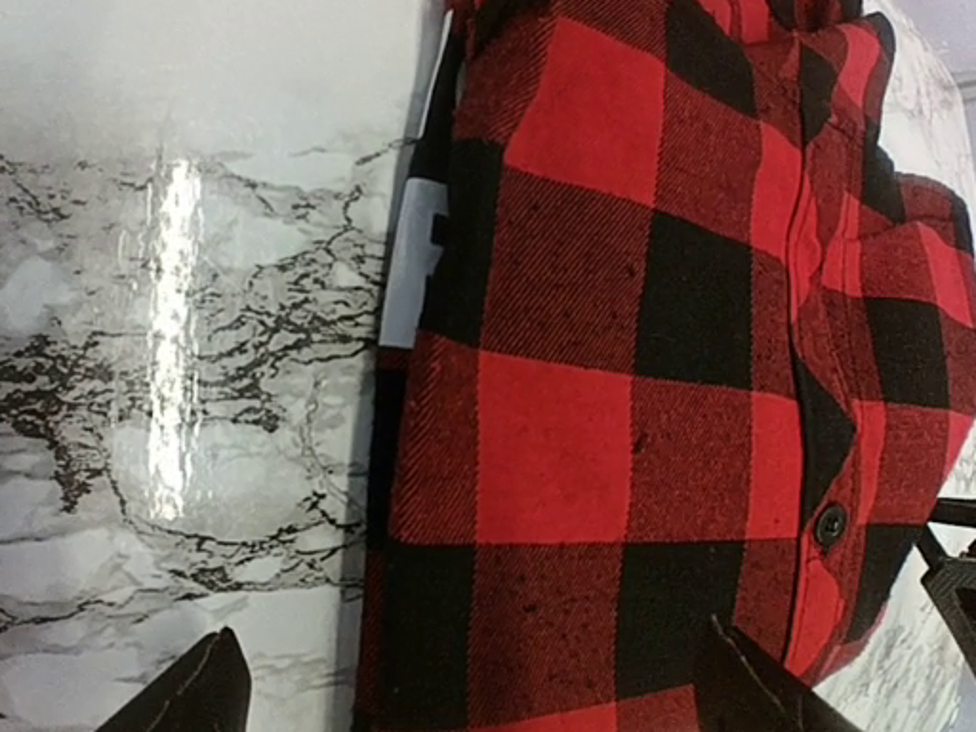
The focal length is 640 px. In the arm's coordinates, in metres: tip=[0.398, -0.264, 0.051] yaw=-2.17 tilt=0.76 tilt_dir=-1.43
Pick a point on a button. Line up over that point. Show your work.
Button: pixel (832, 523)
Going straight down, the gripper lands at: (396, 624)
Gap right in the image ≈ 0.127 m
Gap up in the image ≈ 0.000 m
Image right, in the arm's axes = (cos(yaw), sin(yaw)) = (cos(-2.17), sin(-2.17)) = (-0.564, -0.826)
Image up, in the arm's axes = (-sin(yaw), cos(yaw)) = (0.826, -0.564)
Move = gap right * image right + gap up * image up = 0.127 * (-0.564, -0.826) + 0.000 * (0.826, -0.564) = (-0.072, -0.105) m
Target = tip + move = (0.398, -0.264) + (-0.072, -0.105) = (0.326, -0.369) m
Length of the move = sqrt((-0.072)^2 + (-0.105)^2) = 0.127 m
Lined up before the move (within 0.02 m)? 0.127 >= 0.02, so no
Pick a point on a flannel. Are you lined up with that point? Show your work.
Flannel: pixel (685, 395)
Going straight down, the gripper lands at: (396, 624)
Gap right in the image ≈ 0.074 m
Gap up in the image ≈ 0.041 m
Image right, in the arm's axes = (cos(yaw), sin(yaw)) = (cos(-2.17), sin(-2.17)) = (-0.564, -0.826)
Image up, in the arm's axes = (-sin(yaw), cos(yaw)) = (0.826, -0.564)
Move = gap right * image right + gap up * image up = 0.074 * (-0.564, -0.826) + 0.041 * (0.826, -0.564) = (-0.008, -0.084) m
Target = tip + move = (0.398, -0.264) + (-0.008, -0.084) = (0.390, -0.348) m
Length of the move = sqrt((-0.008)^2 + (-0.084)^2) = 0.084 m
Lined up (within 0.02 m)? 0.084 >= 0.02, so no
